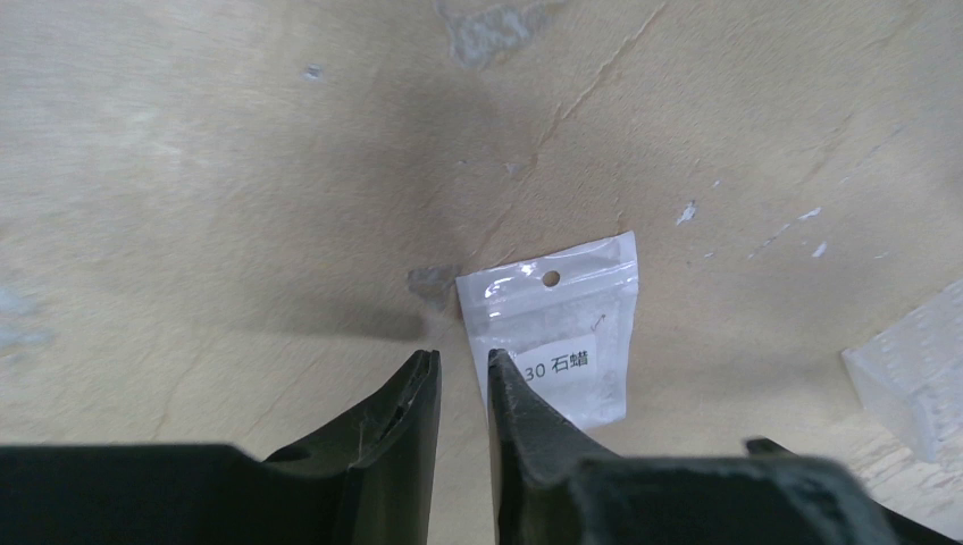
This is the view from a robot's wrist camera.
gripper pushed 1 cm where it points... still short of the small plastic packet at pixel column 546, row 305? yes
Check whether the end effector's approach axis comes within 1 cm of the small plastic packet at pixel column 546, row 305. no
